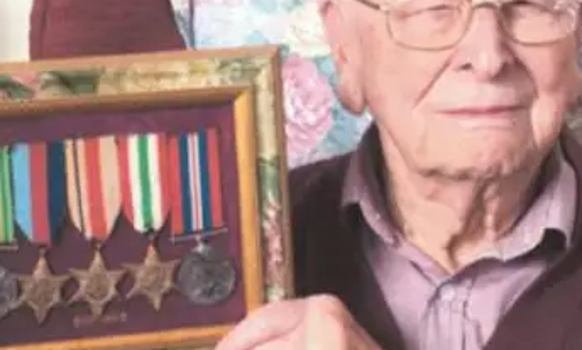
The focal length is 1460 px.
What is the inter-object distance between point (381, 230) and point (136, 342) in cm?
28

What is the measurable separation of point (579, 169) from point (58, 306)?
0.50 metres

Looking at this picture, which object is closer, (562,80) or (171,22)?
(562,80)

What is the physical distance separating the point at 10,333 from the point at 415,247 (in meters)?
0.39

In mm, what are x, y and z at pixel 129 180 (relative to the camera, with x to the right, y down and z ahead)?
(-128, 4, 1154)

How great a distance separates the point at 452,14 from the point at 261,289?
0.91 feet

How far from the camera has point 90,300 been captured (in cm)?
115

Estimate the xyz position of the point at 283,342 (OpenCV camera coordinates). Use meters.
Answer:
(-0.01, 0.13, 1.17)

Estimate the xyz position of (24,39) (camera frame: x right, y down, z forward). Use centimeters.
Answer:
(-33, -17, 181)

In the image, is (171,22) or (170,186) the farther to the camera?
(171,22)

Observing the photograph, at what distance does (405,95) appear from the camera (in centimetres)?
124

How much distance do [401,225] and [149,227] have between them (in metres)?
0.28

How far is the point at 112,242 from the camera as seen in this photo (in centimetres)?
116

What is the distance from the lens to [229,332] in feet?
3.83

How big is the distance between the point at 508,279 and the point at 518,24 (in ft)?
0.81

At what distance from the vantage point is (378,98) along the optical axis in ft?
4.17

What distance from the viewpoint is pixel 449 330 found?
131 centimetres

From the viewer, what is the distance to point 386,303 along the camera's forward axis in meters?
1.32

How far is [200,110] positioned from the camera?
115 centimetres

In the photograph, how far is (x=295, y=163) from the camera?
1.58 metres
